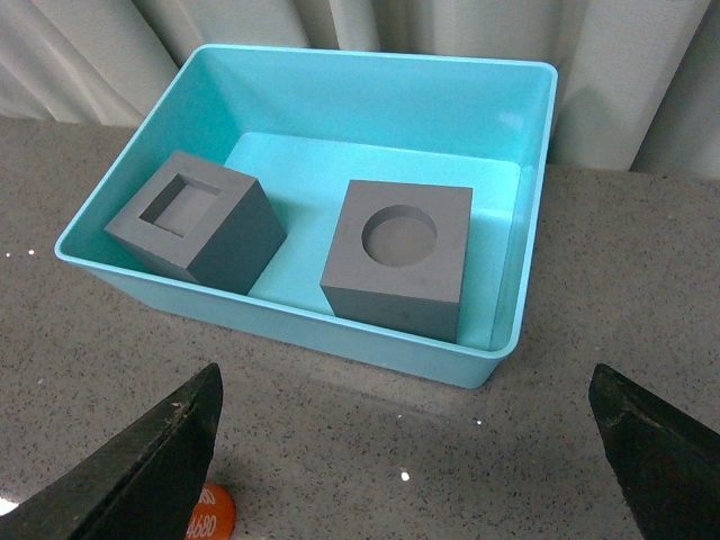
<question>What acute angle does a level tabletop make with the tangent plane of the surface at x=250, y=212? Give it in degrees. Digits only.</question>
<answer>89</answer>
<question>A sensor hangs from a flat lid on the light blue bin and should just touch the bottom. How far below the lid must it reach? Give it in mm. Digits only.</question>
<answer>98</answer>
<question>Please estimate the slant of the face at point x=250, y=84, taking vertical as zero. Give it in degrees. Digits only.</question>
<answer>2</answer>
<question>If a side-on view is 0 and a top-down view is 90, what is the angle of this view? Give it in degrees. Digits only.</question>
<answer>58</answer>
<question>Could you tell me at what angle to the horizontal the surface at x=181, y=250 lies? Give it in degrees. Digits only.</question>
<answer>2</answer>
